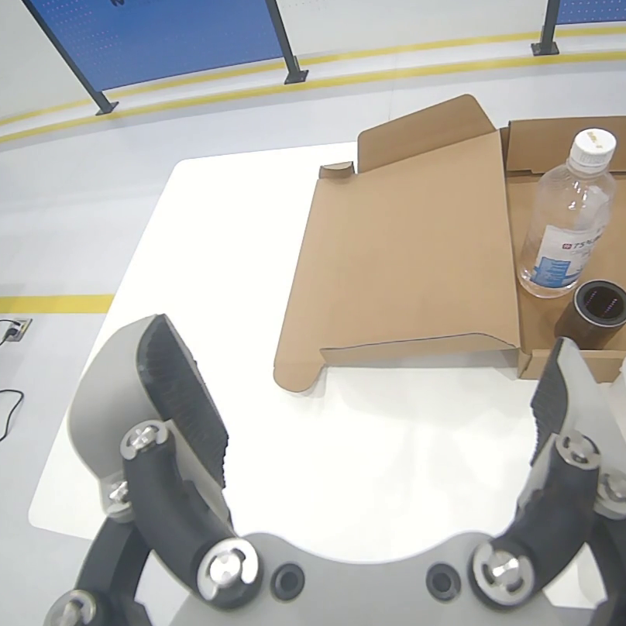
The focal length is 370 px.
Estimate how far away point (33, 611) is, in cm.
102.4
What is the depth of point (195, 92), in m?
2.403
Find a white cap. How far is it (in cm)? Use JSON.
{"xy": [594, 146], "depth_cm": 27.2}
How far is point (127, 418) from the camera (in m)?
0.090
